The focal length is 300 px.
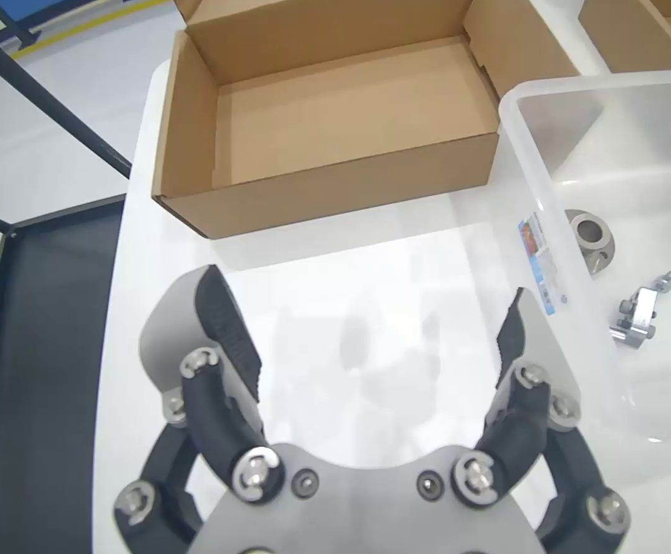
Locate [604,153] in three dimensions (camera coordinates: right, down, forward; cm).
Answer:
(21.6, -10.0, 21.8)

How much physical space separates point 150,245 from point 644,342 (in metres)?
0.427

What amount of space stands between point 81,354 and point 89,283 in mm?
119

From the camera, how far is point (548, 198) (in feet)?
0.481

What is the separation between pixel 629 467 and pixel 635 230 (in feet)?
0.597

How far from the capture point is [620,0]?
235 millimetres

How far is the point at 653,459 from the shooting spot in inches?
6.68

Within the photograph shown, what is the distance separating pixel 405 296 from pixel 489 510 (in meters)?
0.185

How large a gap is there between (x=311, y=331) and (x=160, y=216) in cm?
19.8

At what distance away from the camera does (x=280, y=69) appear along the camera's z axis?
332 mm

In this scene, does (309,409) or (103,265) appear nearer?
(309,409)

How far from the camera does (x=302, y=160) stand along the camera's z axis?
291 mm

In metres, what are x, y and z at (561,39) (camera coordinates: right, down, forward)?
(0.251, -0.266, 0.297)

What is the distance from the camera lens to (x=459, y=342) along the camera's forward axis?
0.217m

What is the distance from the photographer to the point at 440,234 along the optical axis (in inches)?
9.67

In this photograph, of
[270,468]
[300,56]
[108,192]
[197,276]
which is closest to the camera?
[270,468]

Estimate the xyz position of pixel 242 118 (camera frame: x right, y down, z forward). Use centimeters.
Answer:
(-9.8, -16.8, 31.9)

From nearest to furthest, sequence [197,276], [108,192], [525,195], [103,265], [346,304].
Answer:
[197,276], [525,195], [346,304], [103,265], [108,192]

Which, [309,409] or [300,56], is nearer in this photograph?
[309,409]

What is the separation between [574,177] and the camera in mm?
244

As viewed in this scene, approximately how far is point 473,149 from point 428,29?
205 millimetres

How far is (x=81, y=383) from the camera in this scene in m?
0.450

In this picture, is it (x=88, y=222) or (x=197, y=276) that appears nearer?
(x=197, y=276)
